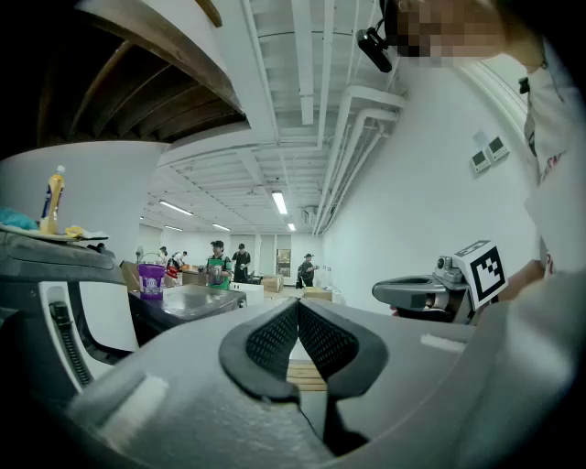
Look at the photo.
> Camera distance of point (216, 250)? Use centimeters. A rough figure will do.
~205cm
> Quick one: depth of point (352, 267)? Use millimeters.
~2271mm
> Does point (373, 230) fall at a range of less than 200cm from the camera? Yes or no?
Yes
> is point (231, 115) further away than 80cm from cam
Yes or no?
Yes
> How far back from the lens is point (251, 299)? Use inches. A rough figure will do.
~127in
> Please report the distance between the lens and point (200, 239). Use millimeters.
~4668mm
